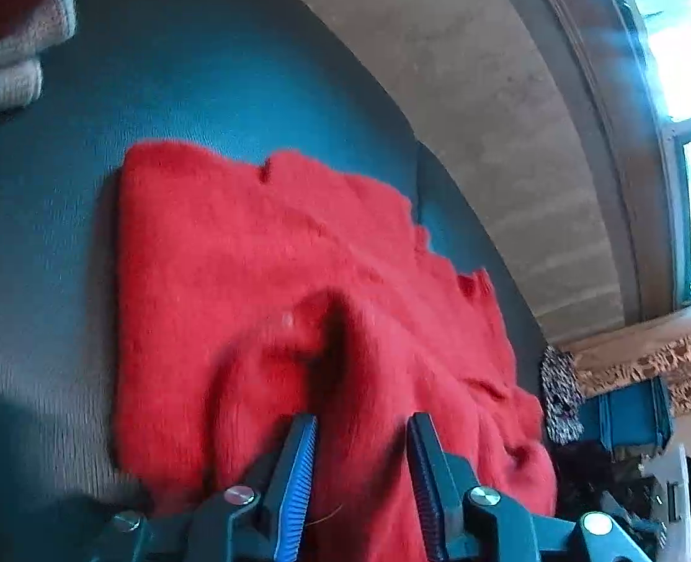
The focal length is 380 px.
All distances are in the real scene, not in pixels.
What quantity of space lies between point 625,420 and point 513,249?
27.03 inches

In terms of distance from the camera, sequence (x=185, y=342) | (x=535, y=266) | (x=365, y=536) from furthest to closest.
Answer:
(x=535, y=266)
(x=185, y=342)
(x=365, y=536)

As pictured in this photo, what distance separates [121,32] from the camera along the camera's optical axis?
7.17 inches

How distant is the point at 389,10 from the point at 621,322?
1.134m

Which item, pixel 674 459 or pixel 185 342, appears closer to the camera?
pixel 185 342

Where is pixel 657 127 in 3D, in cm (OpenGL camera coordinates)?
(62.9, 33.7, -54.4)

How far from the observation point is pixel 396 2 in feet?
1.714

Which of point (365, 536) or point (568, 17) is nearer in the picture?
point (365, 536)

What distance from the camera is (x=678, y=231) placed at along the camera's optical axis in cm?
70.8

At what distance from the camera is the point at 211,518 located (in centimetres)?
6.4

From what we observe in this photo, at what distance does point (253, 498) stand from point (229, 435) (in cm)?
3.6

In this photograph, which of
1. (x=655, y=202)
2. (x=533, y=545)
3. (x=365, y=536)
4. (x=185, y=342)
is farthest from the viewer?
(x=655, y=202)

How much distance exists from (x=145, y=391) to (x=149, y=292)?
34mm

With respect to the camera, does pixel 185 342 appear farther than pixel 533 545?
Yes

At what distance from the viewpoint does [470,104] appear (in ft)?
2.120

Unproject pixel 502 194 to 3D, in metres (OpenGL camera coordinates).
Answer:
(0.349, 0.201, -0.794)

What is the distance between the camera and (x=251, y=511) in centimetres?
7.0

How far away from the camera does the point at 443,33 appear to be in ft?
1.806

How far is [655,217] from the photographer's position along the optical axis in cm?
70.9

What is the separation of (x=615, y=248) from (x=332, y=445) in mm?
1019

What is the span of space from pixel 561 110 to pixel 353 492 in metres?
0.763

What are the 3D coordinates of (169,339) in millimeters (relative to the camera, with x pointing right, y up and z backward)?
(-61, -19, -120)

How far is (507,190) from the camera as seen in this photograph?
78.3cm
